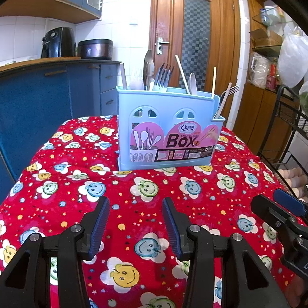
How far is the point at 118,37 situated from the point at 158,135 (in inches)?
56.40

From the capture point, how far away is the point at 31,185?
17.3 centimetres

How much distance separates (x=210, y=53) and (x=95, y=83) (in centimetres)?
106.0

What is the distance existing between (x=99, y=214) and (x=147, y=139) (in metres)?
0.15

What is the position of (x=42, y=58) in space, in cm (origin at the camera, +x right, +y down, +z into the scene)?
(-42.4, -39.5, 36.0)

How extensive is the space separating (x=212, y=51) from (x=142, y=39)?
0.66m

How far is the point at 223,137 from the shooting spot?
0.42 metres

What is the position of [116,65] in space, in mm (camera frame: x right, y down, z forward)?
(-328, -857, 1187)

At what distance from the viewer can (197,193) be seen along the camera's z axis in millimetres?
219

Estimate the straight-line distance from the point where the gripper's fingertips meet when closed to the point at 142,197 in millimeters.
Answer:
71

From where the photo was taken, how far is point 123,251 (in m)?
0.13

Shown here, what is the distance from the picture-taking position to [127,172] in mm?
228

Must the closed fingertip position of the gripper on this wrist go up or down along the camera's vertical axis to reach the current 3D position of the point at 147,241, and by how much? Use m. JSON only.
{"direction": "down", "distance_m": 0.058}

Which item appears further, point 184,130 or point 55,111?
point 55,111

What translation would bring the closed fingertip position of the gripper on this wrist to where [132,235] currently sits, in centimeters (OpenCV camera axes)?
(-0.9, 5.3, 2.5)

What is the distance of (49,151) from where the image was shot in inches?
10.42

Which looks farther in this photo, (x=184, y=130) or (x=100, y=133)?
(x=100, y=133)

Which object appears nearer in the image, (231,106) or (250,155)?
(250,155)

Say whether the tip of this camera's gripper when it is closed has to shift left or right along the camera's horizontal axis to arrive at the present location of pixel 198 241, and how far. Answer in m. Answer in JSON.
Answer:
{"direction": "right", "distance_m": 0.040}

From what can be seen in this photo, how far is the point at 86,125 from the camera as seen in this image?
0.40 m

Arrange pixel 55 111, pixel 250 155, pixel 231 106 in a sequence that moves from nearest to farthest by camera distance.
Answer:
1. pixel 250 155
2. pixel 55 111
3. pixel 231 106

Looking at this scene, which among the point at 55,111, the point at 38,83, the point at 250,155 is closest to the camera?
the point at 250,155

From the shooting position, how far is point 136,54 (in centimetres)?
116.1

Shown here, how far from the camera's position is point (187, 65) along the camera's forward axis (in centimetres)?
116.1

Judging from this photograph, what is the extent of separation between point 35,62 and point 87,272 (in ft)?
2.11

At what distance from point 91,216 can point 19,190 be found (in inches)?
7.56

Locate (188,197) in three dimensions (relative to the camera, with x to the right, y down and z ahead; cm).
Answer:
(5.3, 6.4, 21.0)
